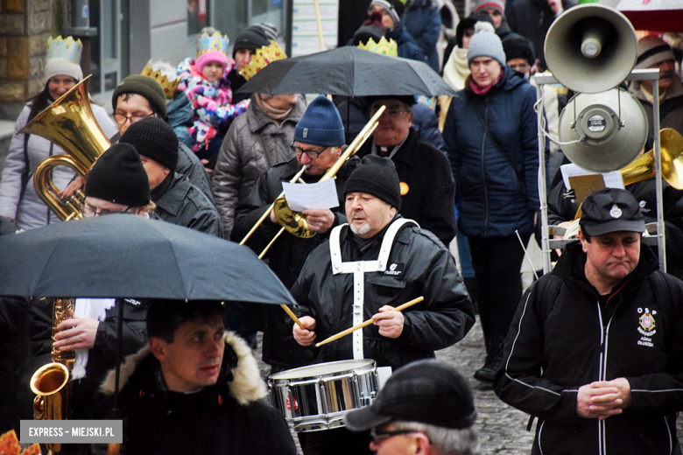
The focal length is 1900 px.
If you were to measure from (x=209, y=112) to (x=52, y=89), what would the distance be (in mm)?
2014

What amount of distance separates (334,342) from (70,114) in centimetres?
253

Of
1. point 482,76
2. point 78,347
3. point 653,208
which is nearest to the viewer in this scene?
point 78,347

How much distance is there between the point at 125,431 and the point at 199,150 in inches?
383

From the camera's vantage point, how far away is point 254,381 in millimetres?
6664

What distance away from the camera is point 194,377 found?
6.56 m

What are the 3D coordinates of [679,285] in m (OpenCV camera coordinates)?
(1.47, 0.25, 8.32)

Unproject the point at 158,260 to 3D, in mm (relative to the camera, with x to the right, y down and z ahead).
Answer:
(-572, 102, 5941)

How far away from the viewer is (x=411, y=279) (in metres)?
9.14

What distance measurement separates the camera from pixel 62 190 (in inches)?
467

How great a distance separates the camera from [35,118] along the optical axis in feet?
34.9

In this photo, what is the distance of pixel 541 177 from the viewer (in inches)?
392

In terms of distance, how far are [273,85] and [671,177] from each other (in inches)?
117

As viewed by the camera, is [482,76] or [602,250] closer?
[602,250]

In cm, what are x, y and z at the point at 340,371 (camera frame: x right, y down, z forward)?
(-1, 63, 833)

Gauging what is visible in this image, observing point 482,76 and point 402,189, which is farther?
point 482,76

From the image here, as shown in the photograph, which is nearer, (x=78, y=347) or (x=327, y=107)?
(x=78, y=347)

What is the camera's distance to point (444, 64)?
24312 millimetres

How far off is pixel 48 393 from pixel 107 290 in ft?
5.18

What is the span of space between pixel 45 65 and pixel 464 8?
1916cm

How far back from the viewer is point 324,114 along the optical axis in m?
11.1

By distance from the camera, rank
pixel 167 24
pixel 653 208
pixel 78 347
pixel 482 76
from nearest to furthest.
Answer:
pixel 78 347, pixel 653 208, pixel 482 76, pixel 167 24

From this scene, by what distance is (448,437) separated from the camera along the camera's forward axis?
5184 mm
